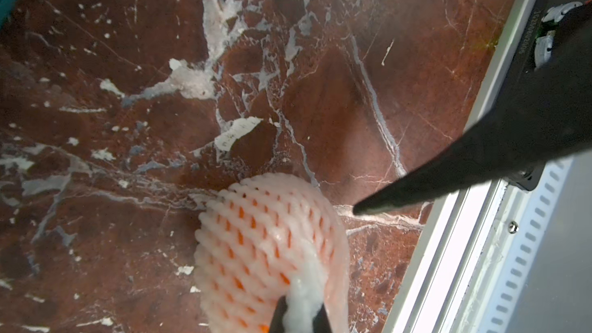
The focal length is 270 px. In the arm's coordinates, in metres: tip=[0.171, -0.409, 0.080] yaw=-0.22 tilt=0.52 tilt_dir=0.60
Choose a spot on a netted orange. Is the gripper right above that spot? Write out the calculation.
Netted orange: pixel (250, 247)
Spot straight below the gripper: (259, 237)
Error right in the image ≈ -0.016 m
Error up in the image ≈ 0.019 m, after correcting for the viewing angle (in raw pixels, the point is below the landing spot)
Image right, in the arm's axes = (cos(yaw), sin(yaw)) = (cos(-0.22), sin(-0.22)) = (0.976, -0.218)
Image up, in the arm's axes = (-sin(yaw), cos(yaw)) = (0.218, 0.976)
Move = error right * image right + error up * image up = -0.016 * (0.976, -0.218) + 0.019 * (0.218, 0.976) = (-0.011, 0.022) m
Target = tip + move = (0.171, -0.409) + (-0.011, 0.022) = (0.160, -0.387) m
Distance to move = sqrt((-0.011)^2 + 0.022^2) = 0.025 m
Lined up (within 0.02 m)? 0.025 >= 0.02, so no
